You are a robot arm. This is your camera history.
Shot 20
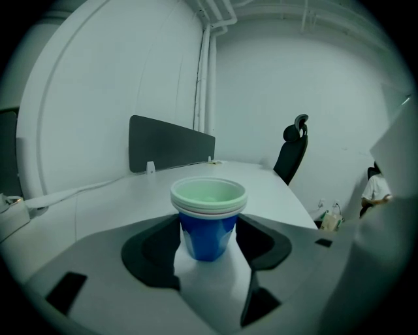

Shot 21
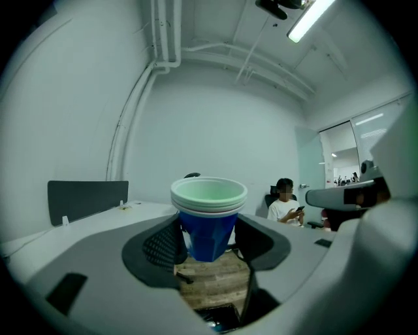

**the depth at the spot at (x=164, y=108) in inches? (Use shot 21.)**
It's about 50.4 inches away.

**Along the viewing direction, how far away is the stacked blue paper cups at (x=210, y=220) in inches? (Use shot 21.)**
The camera is 2.4 inches from the stacked blue paper cups at (x=210, y=220).

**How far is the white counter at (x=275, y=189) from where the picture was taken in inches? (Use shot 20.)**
Depth: 12.3 inches.

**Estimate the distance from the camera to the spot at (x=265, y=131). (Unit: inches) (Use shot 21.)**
It's roughly 61.7 inches from the lens.

